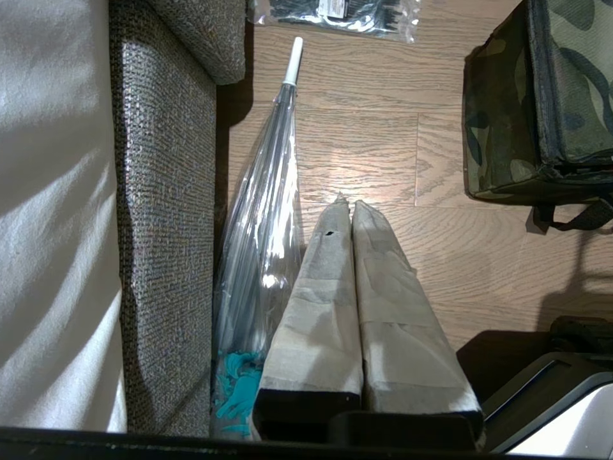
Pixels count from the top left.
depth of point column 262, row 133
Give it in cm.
56.9cm
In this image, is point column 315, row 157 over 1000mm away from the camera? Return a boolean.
false
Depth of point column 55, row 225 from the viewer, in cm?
19.8cm
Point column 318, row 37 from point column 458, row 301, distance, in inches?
16.8in
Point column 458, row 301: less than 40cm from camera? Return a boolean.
false
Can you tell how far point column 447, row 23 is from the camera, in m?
0.586m
